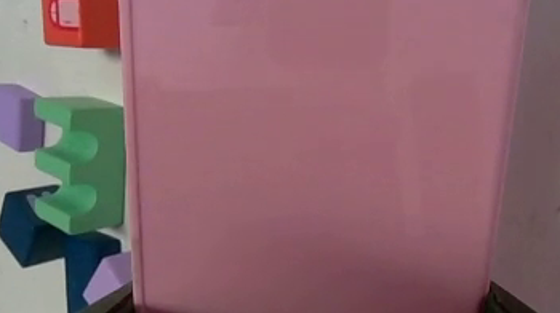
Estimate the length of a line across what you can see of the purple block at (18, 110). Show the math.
Actual size ≈ 3.5 cm
Edges: (18, 85), (18, 150)
Size in pixels = 150 - 85 = 65 px
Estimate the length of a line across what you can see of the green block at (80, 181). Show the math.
Actual size ≈ 6.4 cm
Edges: (80, 98), (80, 233)
Size in pixels = 233 - 98 = 135 px
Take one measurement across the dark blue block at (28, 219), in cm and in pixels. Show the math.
Actual size ≈ 3.9 cm
Edges: (23, 190), (37, 264)
Size in pixels = sqrt((37 - 23)^2 + (264 - 190)^2) = 75 px
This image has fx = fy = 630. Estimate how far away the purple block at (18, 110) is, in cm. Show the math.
Depth = focal length * actual size / size in pixels = 630 * 3.5 / 65 = 33.9 cm
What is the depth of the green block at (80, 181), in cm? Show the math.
Depth = focal length * actual size / size in pixels = 630 * 6.4 / 135 = 29.9 cm
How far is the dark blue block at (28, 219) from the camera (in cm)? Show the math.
Depth = focal length * actual size / size in pixels = 630 * 3.9 / 75 = 32.8 cm
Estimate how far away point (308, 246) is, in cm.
12.0
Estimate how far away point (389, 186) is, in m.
0.117
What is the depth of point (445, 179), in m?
0.118
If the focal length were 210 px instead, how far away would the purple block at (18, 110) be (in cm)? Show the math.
Depth = focal length * actual size / size in pixels = 210 * 3.5 / 65 = 11.3 cm
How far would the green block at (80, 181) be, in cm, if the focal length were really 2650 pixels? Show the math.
Depth = focal length * actual size / size in pixels = 2650 * 6.4 / 135 = 125.6 cm
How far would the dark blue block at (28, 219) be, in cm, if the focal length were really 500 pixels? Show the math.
Depth = focal length * actual size / size in pixels = 500 * 3.9 / 75 = 26.0 cm
